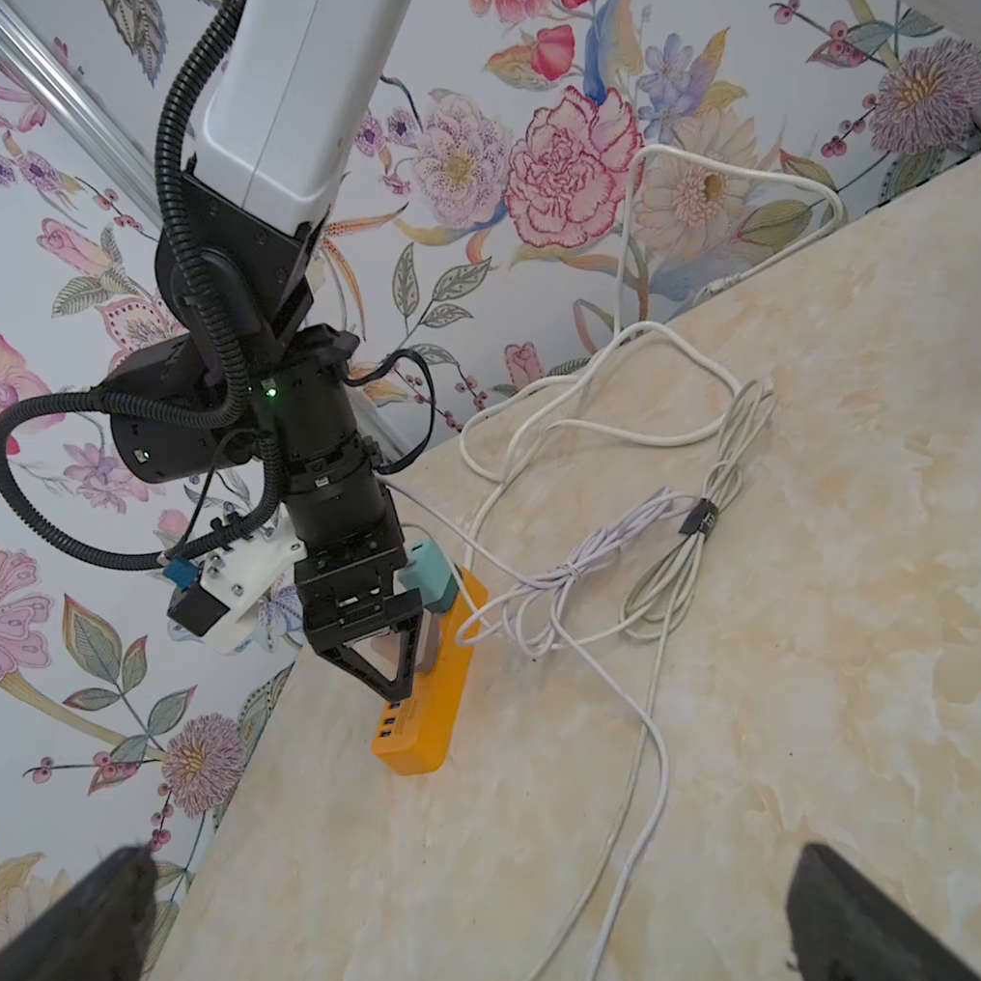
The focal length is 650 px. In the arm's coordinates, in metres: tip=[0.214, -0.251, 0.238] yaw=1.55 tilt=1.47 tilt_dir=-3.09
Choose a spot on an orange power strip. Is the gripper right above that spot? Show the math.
Orange power strip: at (409, 745)
Where the gripper would land: below the image
Gap right in the image ~ -0.214 m
Gap up in the image ~ 0.246 m
Image right, in the arm's axes = (cos(yaw), sin(yaw)) = (cos(1.55), sin(1.55)) = (0.021, 1.000)
Image up, in the arm's axes = (-sin(yaw), cos(yaw)) = (-1.000, 0.021)
Move = gap right * image right + gap up * image up = -0.214 * (0.021, 1.000) + 0.246 * (-1.000, 0.021) = (-0.250, -0.209) m
Target = tip + move = (0.214, -0.251) + (-0.250, -0.209) = (-0.036, -0.460) m
Distance to move = sqrt((-0.250)**2 + (-0.209)**2) = 0.326 m
Lined up (within 0.02 m)? 0.326 >= 0.02, so no
